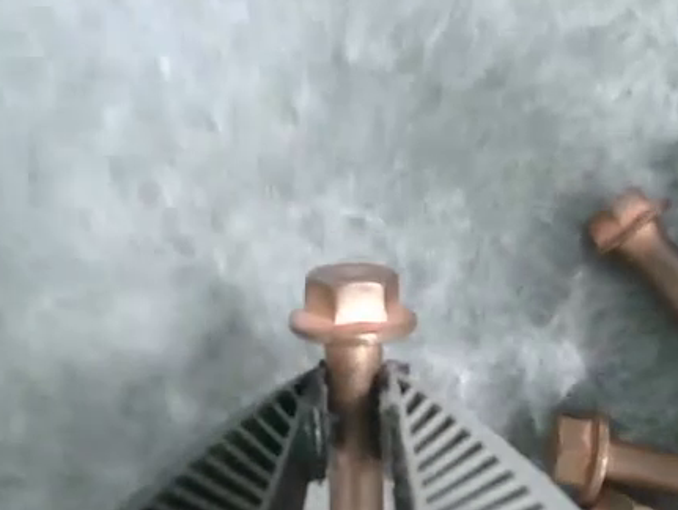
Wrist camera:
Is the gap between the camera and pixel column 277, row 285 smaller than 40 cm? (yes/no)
yes
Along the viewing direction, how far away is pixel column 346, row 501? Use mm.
I'd estimate 129 mm.
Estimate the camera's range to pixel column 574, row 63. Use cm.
Estimated at 17.6 cm.
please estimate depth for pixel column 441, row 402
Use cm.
That's 11.6 cm.
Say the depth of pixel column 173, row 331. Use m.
0.178 m or so.
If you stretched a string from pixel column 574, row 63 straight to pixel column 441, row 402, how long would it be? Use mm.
Straight line: 102 mm.
